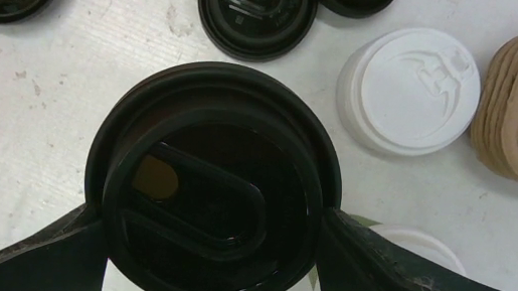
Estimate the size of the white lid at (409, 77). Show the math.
True size ≈ 8.5 cm
Endpoints: (409, 29), (409, 154)
Size in the image = 154 - 29 = 125 px
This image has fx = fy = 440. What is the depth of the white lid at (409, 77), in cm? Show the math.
Distance from the camera = focal length · true size / size in the image = 440 · 8.5 / 125 = 29.9 cm
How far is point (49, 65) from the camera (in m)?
0.34
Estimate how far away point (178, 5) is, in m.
0.34
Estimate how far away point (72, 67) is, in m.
0.34
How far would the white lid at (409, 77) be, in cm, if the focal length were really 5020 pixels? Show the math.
Distance from the camera = focal length · true size / size in the image = 5020 · 8.5 / 125 = 341.4 cm
